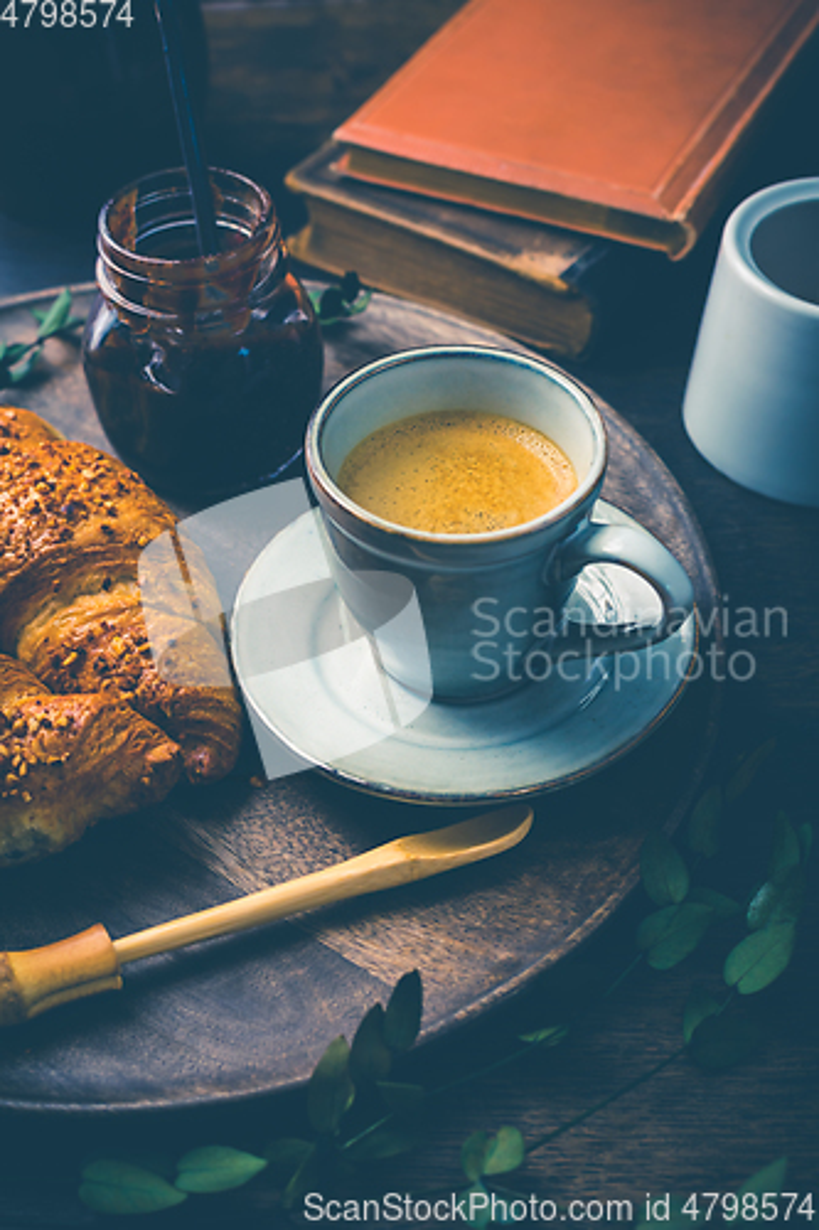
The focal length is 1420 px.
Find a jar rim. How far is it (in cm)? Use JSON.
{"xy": [180, 193], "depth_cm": 48.8}
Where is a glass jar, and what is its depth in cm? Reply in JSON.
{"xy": [200, 338], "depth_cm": 46.8}
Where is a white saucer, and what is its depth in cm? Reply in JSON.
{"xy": [419, 736], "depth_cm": 42.4}
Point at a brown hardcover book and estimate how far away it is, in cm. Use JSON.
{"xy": [458, 254], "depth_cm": 56.6}
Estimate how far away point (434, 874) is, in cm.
41.0
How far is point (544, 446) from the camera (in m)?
0.442
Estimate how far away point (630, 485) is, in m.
0.499
